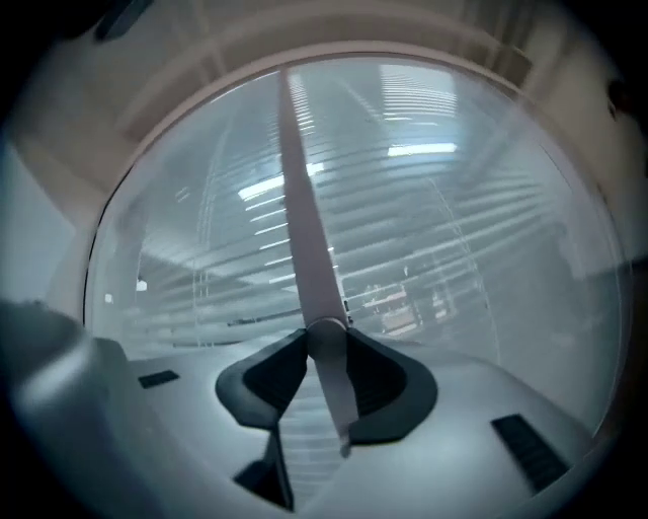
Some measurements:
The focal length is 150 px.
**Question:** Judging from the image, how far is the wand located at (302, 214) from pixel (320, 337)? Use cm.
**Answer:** 10.4

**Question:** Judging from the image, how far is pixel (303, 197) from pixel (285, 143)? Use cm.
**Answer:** 10.4

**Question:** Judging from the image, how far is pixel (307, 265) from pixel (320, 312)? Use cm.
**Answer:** 3.9

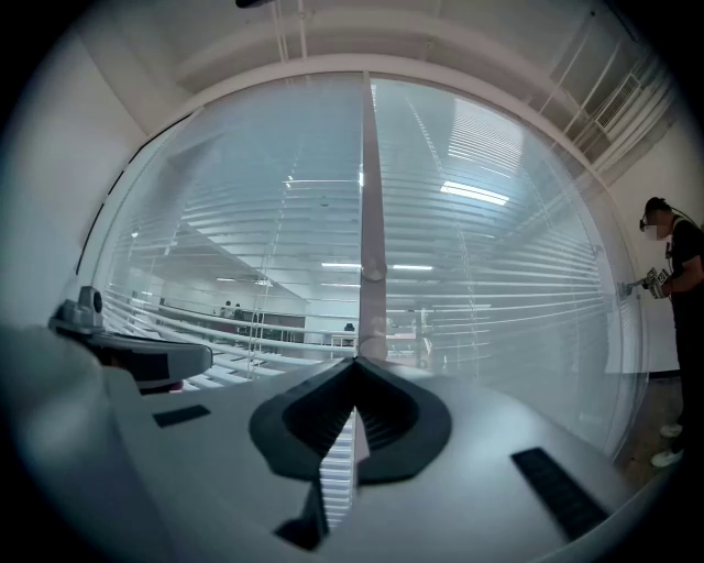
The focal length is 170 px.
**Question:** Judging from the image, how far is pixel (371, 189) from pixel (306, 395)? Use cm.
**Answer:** 27.6

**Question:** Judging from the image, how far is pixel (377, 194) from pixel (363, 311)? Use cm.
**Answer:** 18.5

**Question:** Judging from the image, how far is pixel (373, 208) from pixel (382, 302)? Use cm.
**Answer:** 14.3

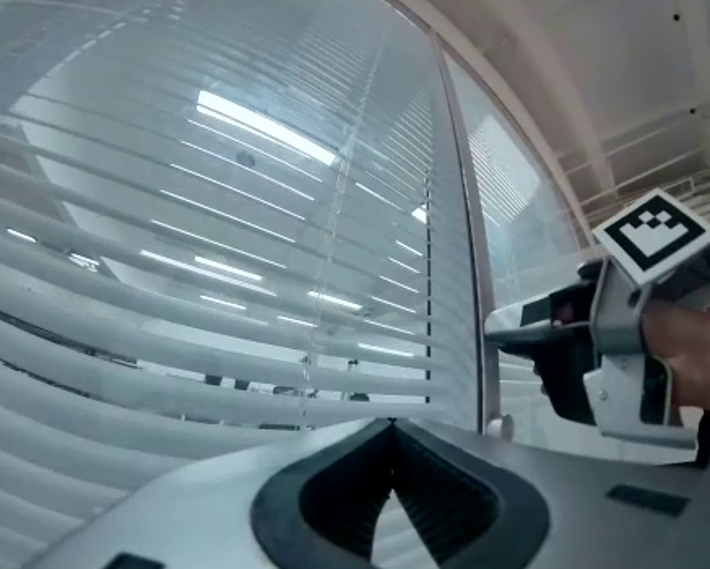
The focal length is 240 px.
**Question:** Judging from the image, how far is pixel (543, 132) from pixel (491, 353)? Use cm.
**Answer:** 280.7

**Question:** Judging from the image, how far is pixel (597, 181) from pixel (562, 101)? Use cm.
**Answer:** 112.1

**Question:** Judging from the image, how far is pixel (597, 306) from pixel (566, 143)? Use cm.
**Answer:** 295.8

